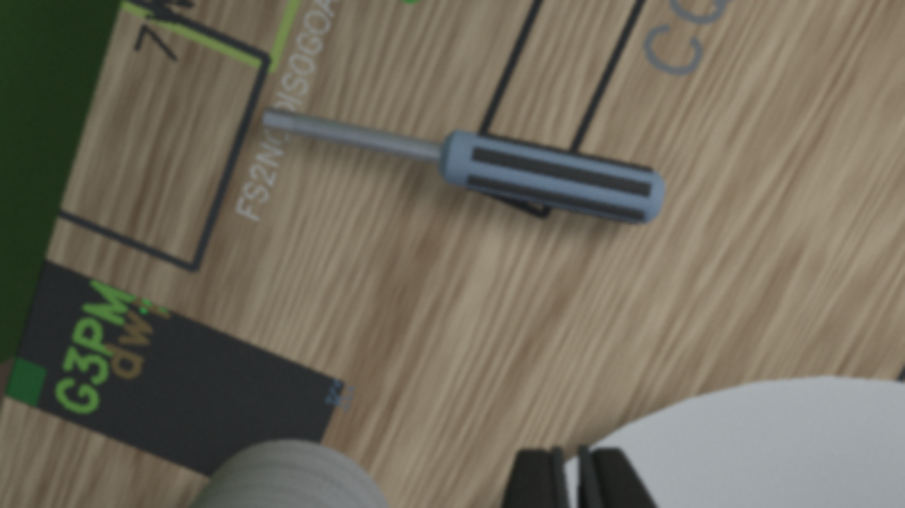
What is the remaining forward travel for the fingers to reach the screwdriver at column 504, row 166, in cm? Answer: 13.0 cm
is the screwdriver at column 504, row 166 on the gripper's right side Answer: No
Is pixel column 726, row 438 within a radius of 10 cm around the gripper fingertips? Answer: No
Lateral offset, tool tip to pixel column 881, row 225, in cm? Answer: 11.6 cm to the right
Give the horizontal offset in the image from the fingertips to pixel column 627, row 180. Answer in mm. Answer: 27 mm to the right
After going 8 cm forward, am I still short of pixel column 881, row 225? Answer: Yes
